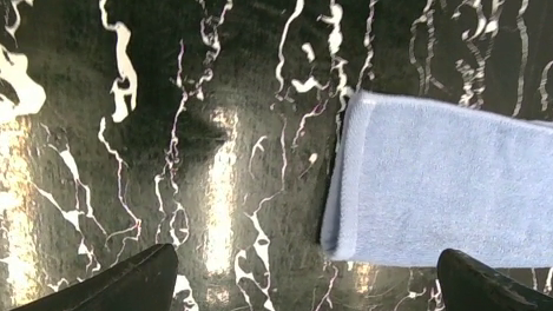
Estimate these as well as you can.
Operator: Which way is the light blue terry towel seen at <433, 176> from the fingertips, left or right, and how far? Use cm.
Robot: right by 8.8
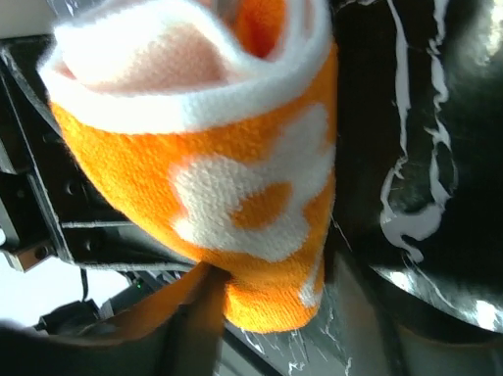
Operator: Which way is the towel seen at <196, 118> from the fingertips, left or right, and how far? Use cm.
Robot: left by 1.8
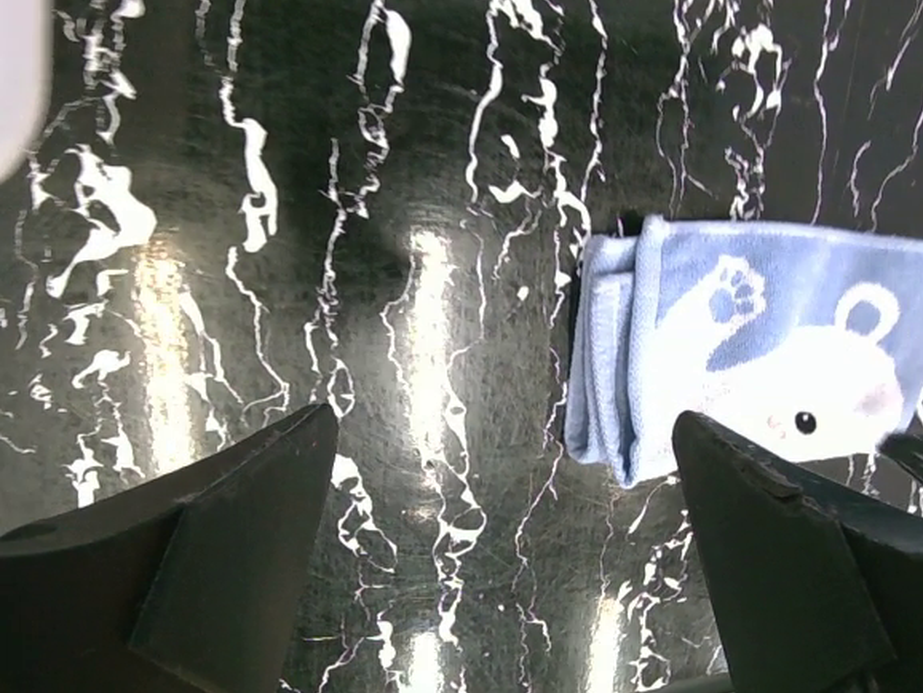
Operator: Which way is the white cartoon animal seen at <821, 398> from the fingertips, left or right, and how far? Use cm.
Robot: right by 17.9
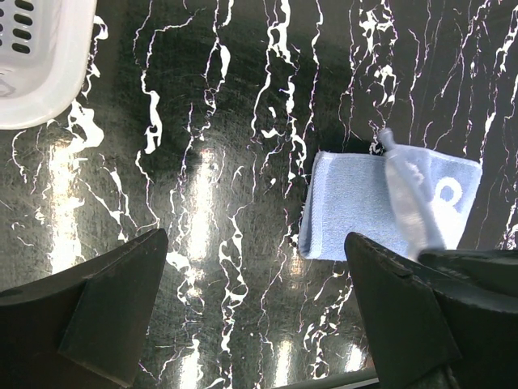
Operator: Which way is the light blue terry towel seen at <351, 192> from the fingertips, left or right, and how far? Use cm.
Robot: right by 10.0
